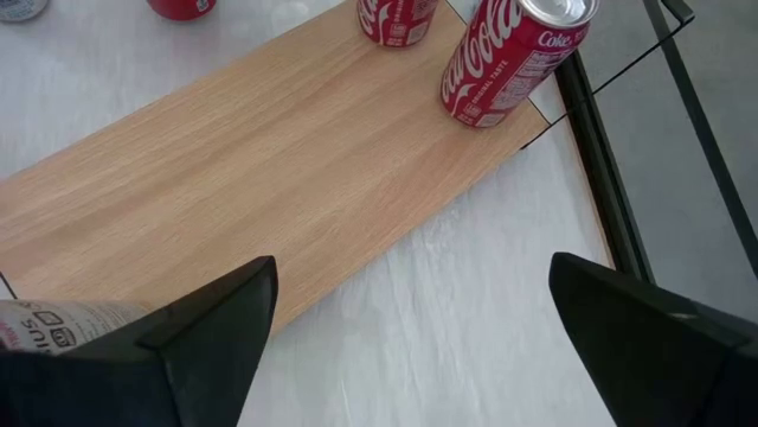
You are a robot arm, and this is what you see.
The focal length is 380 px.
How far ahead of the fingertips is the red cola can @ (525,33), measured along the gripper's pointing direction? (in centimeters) Approx. 14.8 cm.
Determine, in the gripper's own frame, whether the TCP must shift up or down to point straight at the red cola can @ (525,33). Up.
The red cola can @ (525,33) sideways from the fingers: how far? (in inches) Right by 3.0 in.
